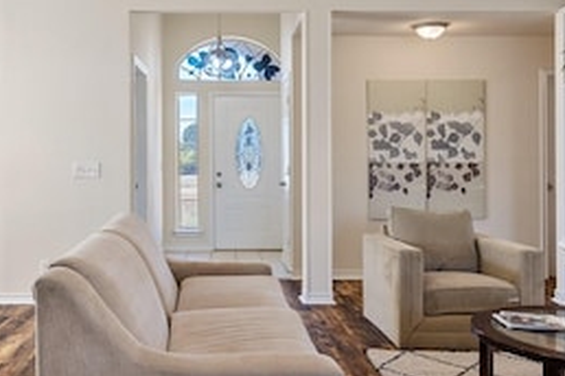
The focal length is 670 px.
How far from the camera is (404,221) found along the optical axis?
456cm

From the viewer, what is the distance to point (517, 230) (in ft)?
22.2

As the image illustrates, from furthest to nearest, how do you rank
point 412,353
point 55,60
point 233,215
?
1. point 233,215
2. point 55,60
3. point 412,353

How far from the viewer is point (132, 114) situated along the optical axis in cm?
535

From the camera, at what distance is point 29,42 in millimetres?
5176

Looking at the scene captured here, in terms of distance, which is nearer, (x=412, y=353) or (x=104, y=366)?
(x=104, y=366)

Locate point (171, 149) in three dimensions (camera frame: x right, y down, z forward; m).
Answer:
(-1.41, -0.49, 8.40)

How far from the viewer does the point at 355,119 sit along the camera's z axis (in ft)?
21.7

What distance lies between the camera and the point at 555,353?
2.46 meters

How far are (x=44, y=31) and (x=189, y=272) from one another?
2.53 m

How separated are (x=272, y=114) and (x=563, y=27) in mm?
4032

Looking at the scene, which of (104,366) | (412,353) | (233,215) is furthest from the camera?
(233,215)

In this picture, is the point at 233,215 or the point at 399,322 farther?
the point at 233,215

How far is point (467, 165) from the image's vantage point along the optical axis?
21.9 feet

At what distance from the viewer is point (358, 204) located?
662 cm

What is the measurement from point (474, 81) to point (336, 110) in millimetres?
1406

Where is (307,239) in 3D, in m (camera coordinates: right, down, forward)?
(0.20, 0.41, 5.38)

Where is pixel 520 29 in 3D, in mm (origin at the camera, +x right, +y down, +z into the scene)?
(2267, -1522, 6439)

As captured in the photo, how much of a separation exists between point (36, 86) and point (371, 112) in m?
3.16

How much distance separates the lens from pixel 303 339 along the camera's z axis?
2.58 meters

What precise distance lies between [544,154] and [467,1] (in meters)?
2.08

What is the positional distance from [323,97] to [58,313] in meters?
3.86

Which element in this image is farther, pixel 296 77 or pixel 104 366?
pixel 296 77
